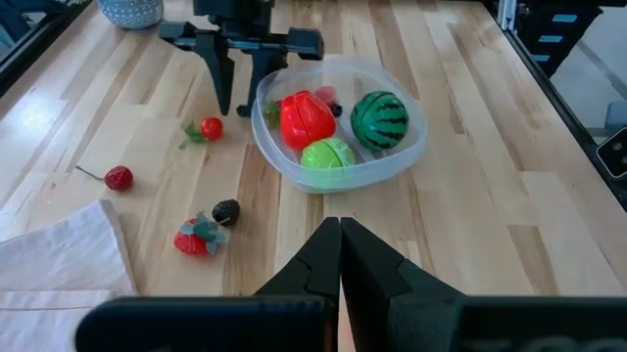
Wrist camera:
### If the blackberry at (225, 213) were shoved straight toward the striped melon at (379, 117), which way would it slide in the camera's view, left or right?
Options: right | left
right

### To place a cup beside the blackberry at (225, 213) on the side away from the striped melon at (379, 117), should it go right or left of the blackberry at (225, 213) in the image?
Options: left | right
left

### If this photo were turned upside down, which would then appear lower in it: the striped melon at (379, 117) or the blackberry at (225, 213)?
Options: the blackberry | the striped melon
the striped melon

